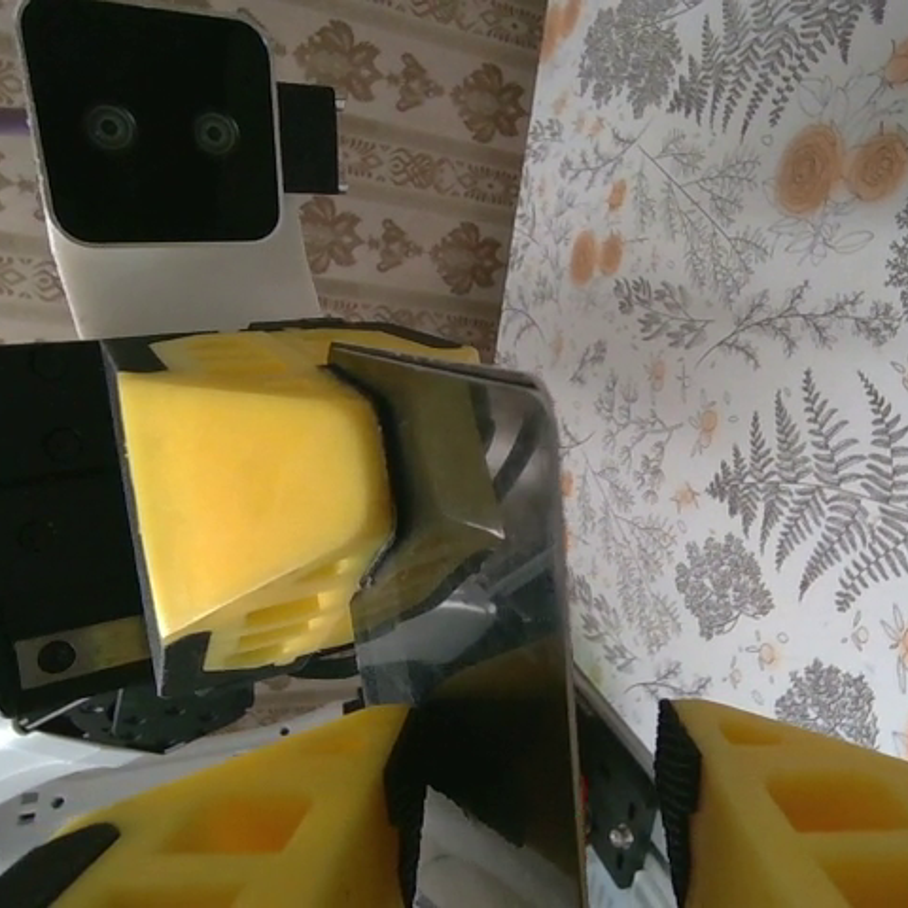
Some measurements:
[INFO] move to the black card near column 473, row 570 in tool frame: Left by 1 centimeter / up by 3 centimeters / back by 1 centimeter
